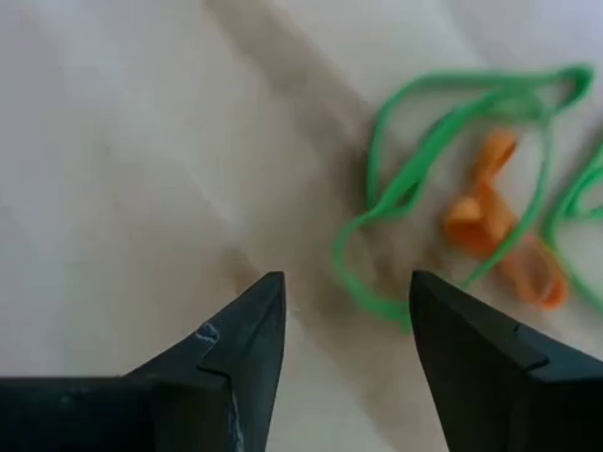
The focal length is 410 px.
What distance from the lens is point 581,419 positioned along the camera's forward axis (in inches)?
1.89

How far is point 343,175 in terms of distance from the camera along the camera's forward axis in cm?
11.7

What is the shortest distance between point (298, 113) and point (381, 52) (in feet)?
0.098

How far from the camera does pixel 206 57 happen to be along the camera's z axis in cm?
11.7

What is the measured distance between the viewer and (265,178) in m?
0.117

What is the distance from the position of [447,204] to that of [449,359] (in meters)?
0.050

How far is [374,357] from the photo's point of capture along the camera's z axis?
0.385ft

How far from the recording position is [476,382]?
7.2 centimetres

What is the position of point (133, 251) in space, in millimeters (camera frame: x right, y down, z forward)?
(-48, 7, 118)

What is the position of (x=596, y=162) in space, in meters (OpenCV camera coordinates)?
(0.086, -0.018, 0.114)

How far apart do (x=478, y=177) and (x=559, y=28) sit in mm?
52

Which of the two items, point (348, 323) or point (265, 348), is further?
point (348, 323)

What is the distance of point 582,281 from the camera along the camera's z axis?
0.114 meters

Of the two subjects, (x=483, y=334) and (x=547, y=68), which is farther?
(x=547, y=68)

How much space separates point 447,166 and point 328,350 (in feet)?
0.209

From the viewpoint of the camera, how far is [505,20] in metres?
0.116

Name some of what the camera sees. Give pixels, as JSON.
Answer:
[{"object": "orange band", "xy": [499, 225]}, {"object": "green rubber band", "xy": [429, 147]}]

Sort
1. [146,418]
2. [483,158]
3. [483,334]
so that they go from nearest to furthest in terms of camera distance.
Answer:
[146,418]
[483,334]
[483,158]
